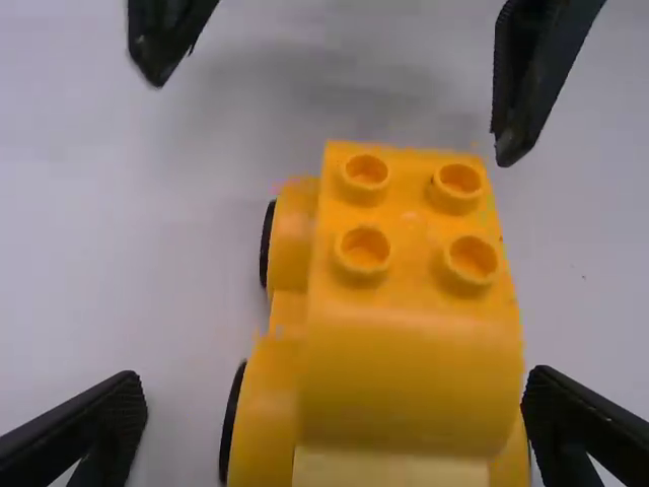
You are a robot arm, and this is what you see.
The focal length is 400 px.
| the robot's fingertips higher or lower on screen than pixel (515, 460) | higher |
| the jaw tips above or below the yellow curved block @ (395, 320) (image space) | below |
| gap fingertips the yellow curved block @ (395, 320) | 4 centimetres |
